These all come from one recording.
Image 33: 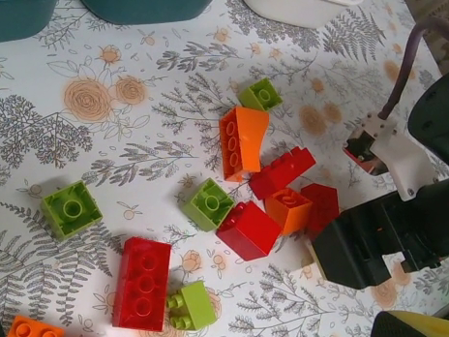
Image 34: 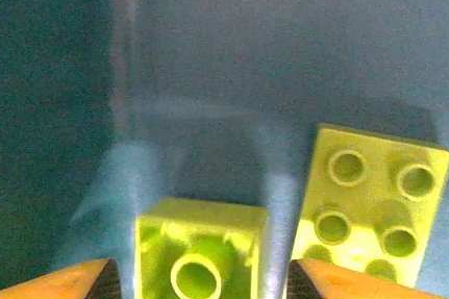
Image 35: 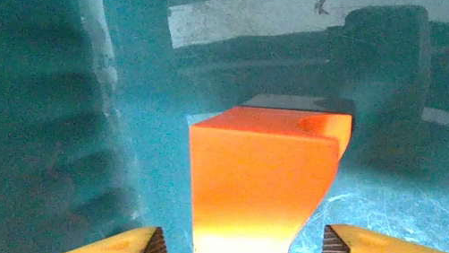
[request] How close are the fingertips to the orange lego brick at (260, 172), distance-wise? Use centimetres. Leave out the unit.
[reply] 2.3
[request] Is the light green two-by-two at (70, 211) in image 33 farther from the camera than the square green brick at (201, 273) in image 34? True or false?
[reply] true
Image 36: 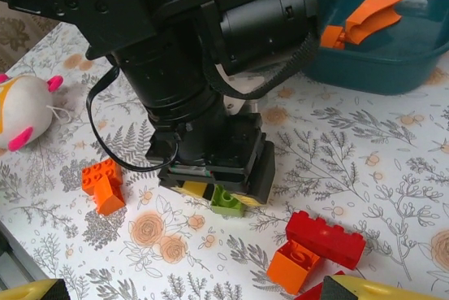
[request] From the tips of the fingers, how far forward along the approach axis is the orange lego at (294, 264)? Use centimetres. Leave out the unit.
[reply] 13.9
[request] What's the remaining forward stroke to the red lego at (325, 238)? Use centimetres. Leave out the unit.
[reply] 15.1
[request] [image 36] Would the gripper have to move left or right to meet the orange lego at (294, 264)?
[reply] right
